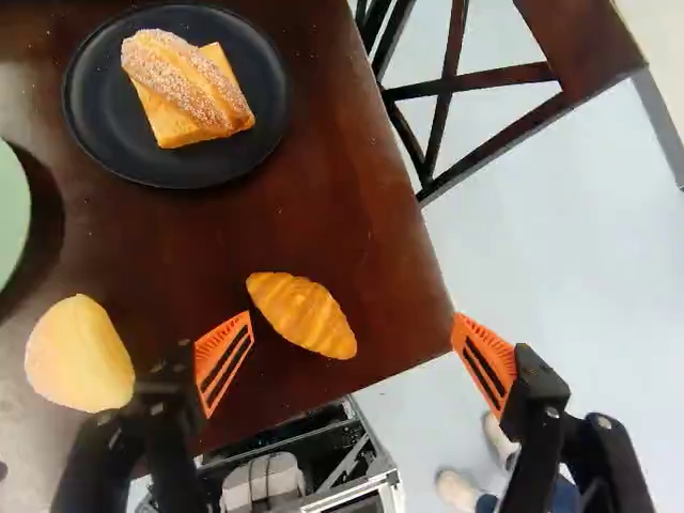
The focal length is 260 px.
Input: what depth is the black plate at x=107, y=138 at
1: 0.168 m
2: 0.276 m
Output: 2
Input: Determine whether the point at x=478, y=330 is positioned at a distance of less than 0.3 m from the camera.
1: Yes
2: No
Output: 1
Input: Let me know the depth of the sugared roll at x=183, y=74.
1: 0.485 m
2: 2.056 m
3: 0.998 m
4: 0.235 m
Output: 4
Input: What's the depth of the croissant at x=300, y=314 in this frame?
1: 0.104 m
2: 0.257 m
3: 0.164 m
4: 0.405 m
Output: 2
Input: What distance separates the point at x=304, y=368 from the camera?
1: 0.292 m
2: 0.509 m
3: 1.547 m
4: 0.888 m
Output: 1
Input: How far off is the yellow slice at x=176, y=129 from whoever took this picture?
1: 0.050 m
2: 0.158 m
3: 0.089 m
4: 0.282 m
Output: 4
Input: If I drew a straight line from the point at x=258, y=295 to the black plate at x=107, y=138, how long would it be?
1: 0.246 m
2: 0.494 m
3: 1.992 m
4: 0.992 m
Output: 1
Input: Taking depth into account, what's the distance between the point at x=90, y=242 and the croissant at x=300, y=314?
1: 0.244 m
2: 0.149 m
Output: 1
